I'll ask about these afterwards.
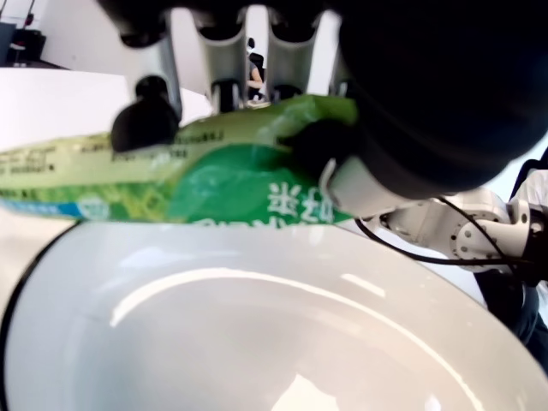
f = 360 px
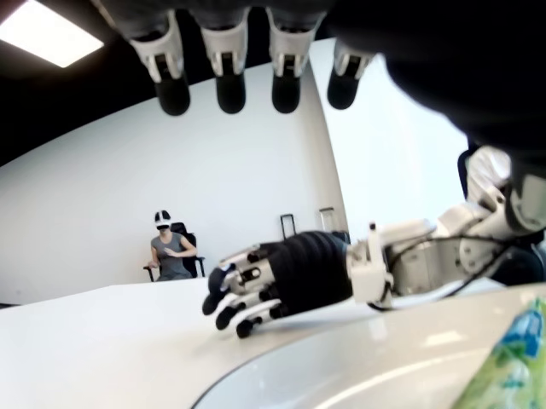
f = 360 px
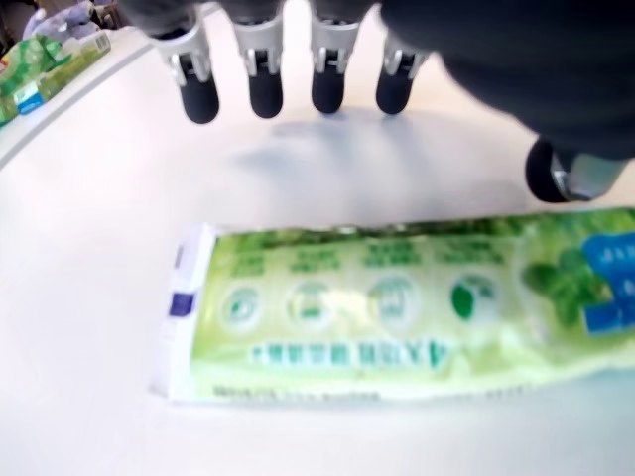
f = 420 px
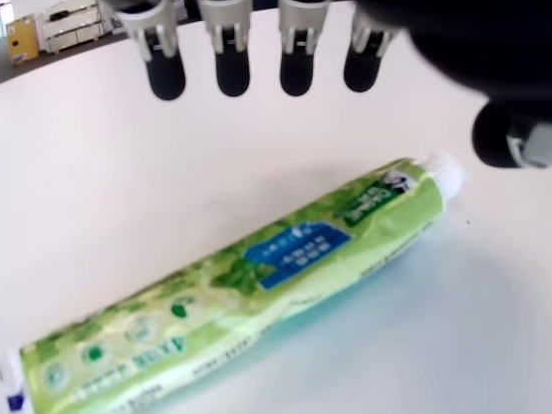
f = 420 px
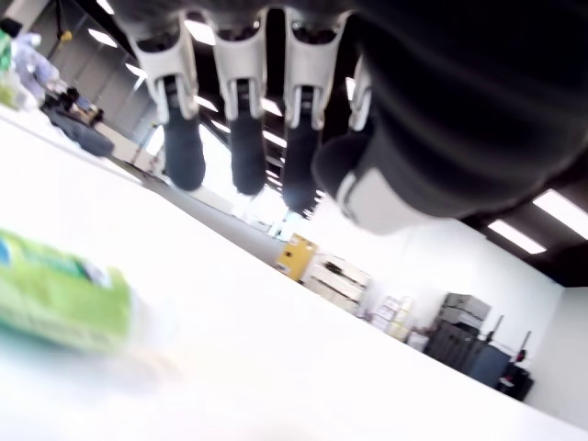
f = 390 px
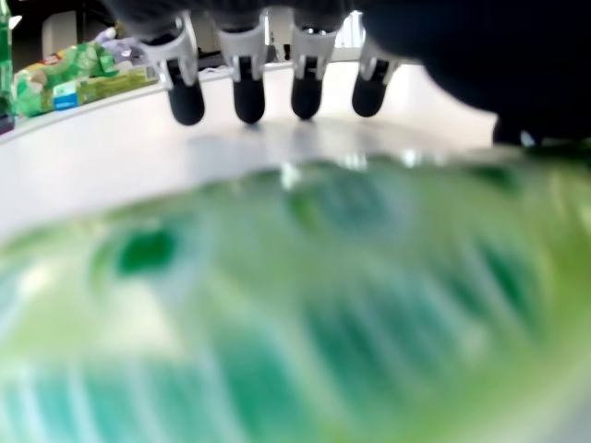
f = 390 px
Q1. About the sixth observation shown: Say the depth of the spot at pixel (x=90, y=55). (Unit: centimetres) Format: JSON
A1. {"estimate_cm": 45.2}

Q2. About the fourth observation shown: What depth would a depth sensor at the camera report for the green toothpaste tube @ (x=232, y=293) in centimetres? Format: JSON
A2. {"estimate_cm": 10.5}

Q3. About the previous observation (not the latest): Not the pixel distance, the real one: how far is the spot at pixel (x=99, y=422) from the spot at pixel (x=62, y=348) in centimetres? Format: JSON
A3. {"estimate_cm": 2.9}

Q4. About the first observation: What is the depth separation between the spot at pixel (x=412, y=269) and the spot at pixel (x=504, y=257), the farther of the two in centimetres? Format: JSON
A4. {"estimate_cm": 5.0}

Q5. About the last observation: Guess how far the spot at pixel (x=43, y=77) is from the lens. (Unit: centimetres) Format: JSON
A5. {"estimate_cm": 39.6}

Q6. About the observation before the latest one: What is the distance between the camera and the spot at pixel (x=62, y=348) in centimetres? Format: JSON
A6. {"estimate_cm": 8.7}

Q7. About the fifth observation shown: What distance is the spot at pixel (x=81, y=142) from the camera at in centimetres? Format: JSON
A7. {"estimate_cm": 56.6}

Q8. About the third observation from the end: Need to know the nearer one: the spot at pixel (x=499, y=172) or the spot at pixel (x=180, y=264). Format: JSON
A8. {"estimate": "spot at pixel (x=180, y=264)"}

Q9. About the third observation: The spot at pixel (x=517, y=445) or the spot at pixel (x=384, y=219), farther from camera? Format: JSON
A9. {"estimate": "spot at pixel (x=384, y=219)"}

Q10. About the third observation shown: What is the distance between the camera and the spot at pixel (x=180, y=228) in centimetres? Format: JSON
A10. {"estimate_cm": 11.6}

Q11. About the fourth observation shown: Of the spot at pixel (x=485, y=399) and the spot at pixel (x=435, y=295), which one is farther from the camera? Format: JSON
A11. {"estimate": "spot at pixel (x=435, y=295)"}

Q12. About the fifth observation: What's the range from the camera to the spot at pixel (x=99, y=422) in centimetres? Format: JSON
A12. {"estimate_cm": 7.0}

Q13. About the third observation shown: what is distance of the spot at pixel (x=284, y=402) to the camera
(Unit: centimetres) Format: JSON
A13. {"estimate_cm": 7.2}

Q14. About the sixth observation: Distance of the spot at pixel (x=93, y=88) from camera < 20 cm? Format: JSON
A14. {"estimate": false}

